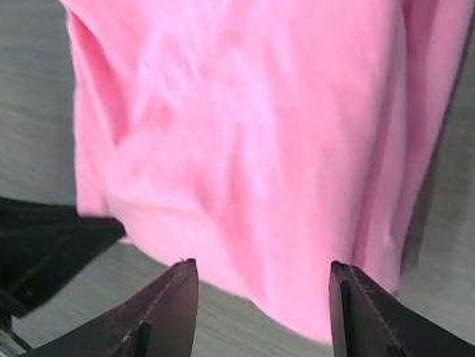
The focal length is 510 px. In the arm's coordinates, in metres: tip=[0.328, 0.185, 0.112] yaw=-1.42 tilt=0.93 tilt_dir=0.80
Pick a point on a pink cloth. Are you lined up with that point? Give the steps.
Pink cloth: at (266, 47)
Going straight down, the gripper lands at: (356, 240)
Offset right in the image ≈ -0.034 m
Offset up in the image ≈ 0.071 m
Image right, in the arm's axes = (cos(yaw), sin(yaw)) = (cos(-1.42), sin(-1.42)) = (0.150, -0.989)
Image up, in the arm's axes = (-sin(yaw), cos(yaw)) = (0.989, 0.150)
Move = offset right × image right + offset up × image up = -0.034 × (0.150, -0.989) + 0.071 × (0.989, 0.150) = (0.065, 0.044) m
Goal = tip + move = (0.328, 0.185) + (0.065, 0.044) = (0.393, 0.229) m
Distance to move = √(0.065² + 0.044²) = 0.078 m
Lined up (within 0.02 m)? 0.078 ≥ 0.02, so no
